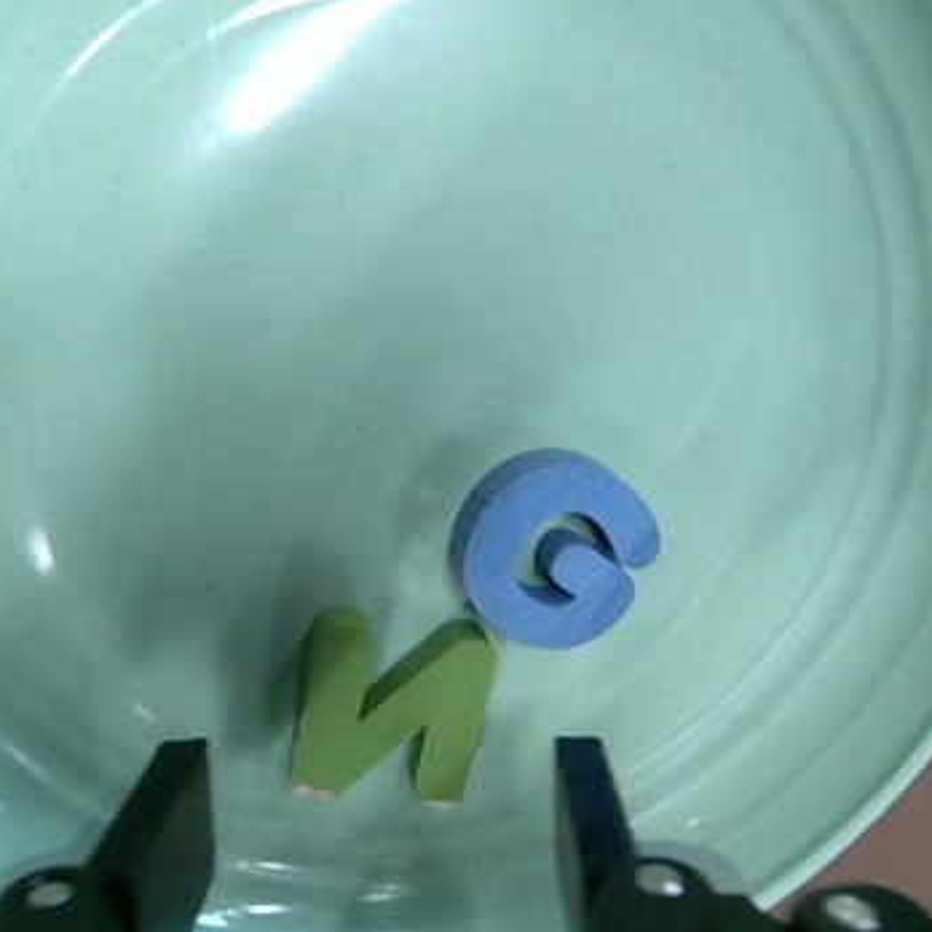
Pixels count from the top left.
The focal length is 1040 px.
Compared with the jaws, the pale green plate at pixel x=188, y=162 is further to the left in the image.
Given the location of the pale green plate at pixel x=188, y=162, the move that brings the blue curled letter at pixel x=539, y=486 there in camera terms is 2.0 inches left, 1.9 inches up and 0.6 inches back.
